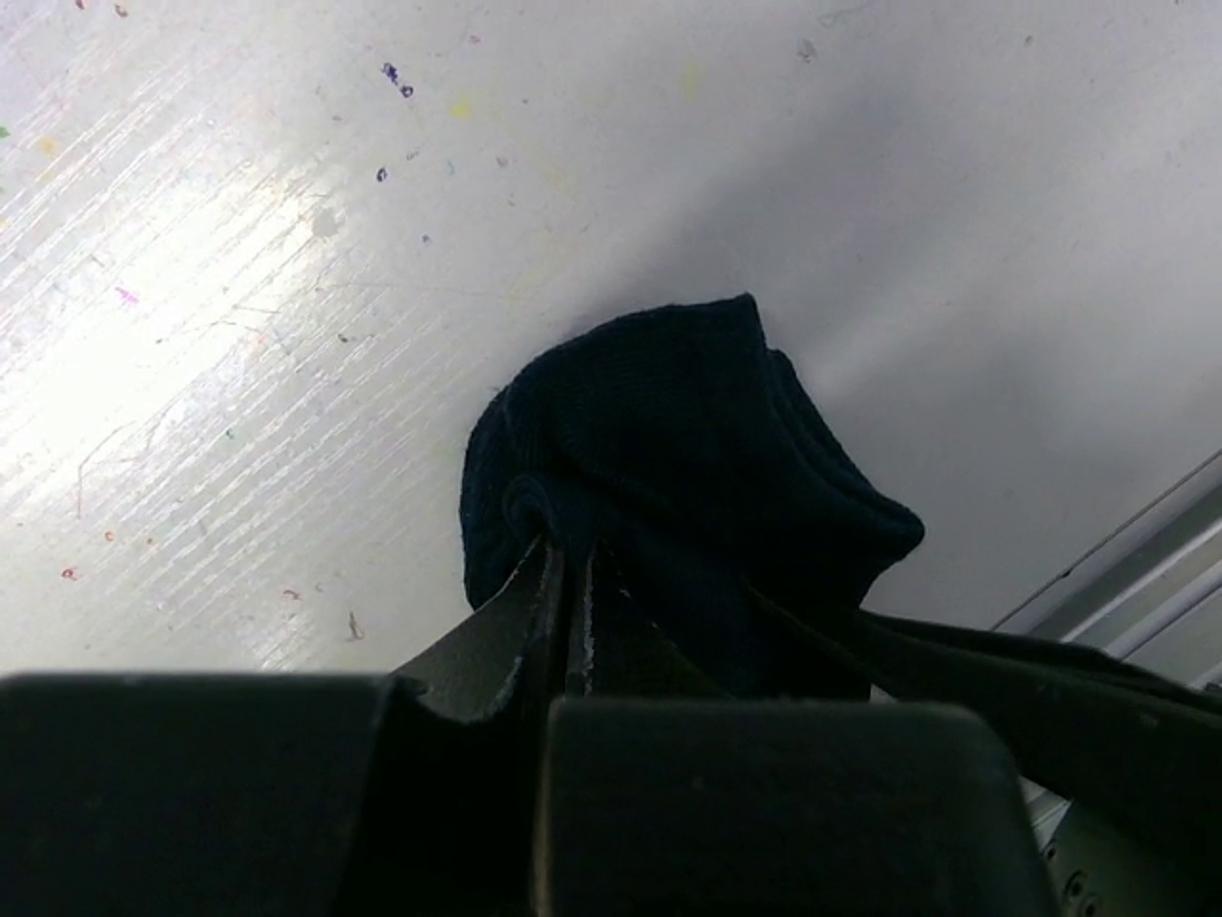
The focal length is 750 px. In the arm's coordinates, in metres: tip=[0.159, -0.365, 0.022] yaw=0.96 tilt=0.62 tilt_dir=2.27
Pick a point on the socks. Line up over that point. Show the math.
Socks: at (688, 478)
Where the gripper would land: (569, 525)
Offset right in the image: about 0.022 m
Offset up in the image: about 0.013 m
Image right, in the arm's axes = (cos(yaw), sin(yaw)) = (cos(0.96), sin(0.96)) = (0.574, 0.819)
Image up, in the arm's axes = (-sin(yaw), cos(yaw)) = (-0.819, 0.574)
Move = offset right * image right + offset up * image up = 0.022 * (0.574, 0.819) + 0.013 * (-0.819, 0.574) = (0.002, 0.025) m
New position = tip + move = (0.159, -0.365) + (0.002, 0.025) = (0.161, -0.340) m
Length of the move = sqrt(0.002^2 + 0.025^2) = 0.025 m
Lined up before moving (within 0.02 m)? 0.025 >= 0.02, so no
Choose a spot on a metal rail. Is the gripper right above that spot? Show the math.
Metal rail: at (1127, 554)
Where the gripper would land: (569, 525)
Offset right in the image: about 0.142 m
Offset up in the image: about -0.014 m
Image right, in the arm's axes = (cos(yaw), sin(yaw)) = (cos(0.96), sin(0.96)) = (0.574, 0.819)
Image up, in the arm's axes = (-sin(yaw), cos(yaw)) = (-0.819, 0.574)
Move = offset right * image right + offset up * image up = 0.142 * (0.574, 0.819) + (-0.014) * (-0.819, 0.574) = (0.093, 0.108) m
New position = tip + move = (0.159, -0.365) + (0.093, 0.108) = (0.252, -0.257) m
Length of the move = sqrt(0.093^2 + 0.108^2) = 0.143 m
Lined up (within 0.02 m)? 0.143 >= 0.02, so no
